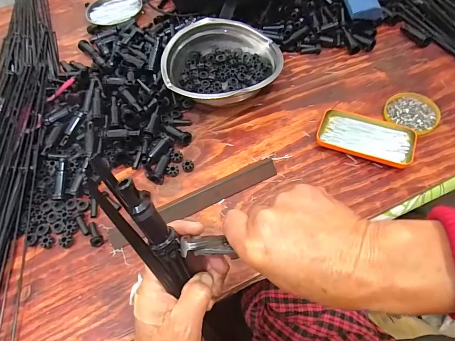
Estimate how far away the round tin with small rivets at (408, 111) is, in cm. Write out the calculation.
Opposite edges: (386, 100), (438, 124)
Actual size ≈ 9.5 cm
Apparent size = sqrt((438 - 386)^2 + (124 - 100)^2) = 57 px
Focal length ≈ 320 px
Distance = focal length * actual size / apparent size = 320 * 9.5 / 57 = 53.3 cm
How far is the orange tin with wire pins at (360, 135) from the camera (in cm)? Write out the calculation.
Opposite edges: (319, 125), (414, 150)
Actual size ≈ 15.5 cm
Apparent size = sqrt((414 - 319)^2 + (150 - 125)^2) = 98 px
Distance = focal length * actual size / apparent size = 320 * 15.5 / 98 = 50.6 cm
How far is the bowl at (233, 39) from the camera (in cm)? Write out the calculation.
Opposite edges: (160, 61), (284, 61)
Actual size ≈ 22.3 cm
Apparent size = 284 - 160 = 124 px
Distance = focal length * actual size / apparent size = 320 * 22.3 / 124 = 57.5 cm
